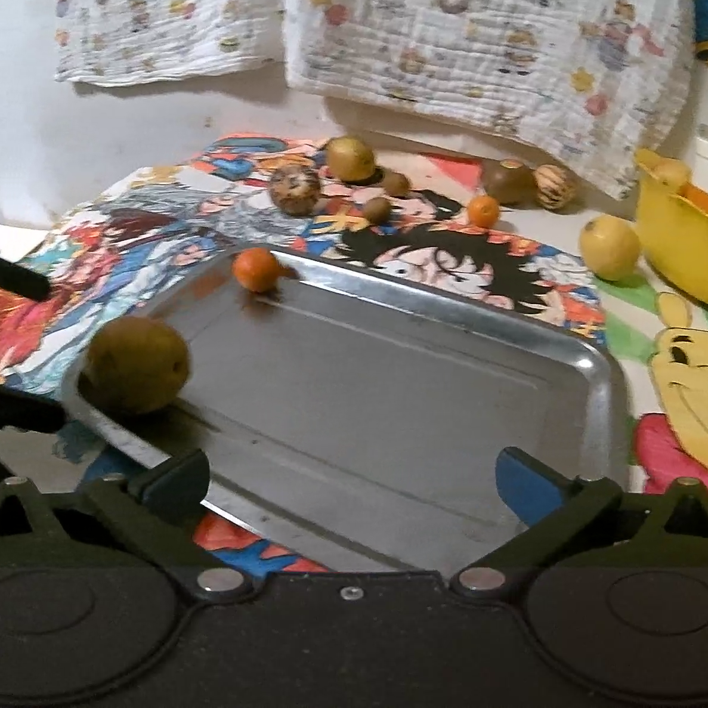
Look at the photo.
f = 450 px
**From the camera's view, the small brownish-yellow round fruit at pixel [610, 246] is on which side of the small orange at pixel [256, 267]: left or right?**
right

**As a shutter curtain closes across the frame starting from the right, which is hidden last, the small brownish-yellow round fruit at pixel [610, 246] or the small orange at pixel [256, 267]?**
the small orange

